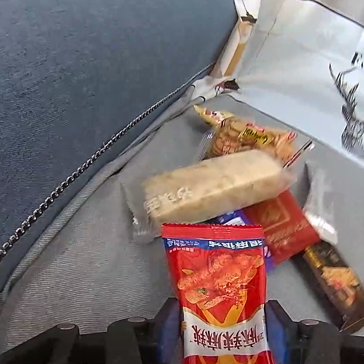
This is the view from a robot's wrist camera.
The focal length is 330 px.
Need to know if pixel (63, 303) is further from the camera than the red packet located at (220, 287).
Yes.
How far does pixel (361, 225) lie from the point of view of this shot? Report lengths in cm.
Looks like 32.7 cm.
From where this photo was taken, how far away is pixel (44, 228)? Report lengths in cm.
It's 20.1 cm away.
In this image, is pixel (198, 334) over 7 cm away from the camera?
Yes.
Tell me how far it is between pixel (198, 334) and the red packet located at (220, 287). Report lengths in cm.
2.6 cm or so.
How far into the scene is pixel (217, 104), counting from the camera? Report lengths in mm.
Roughly 448 mm from the viewpoint.
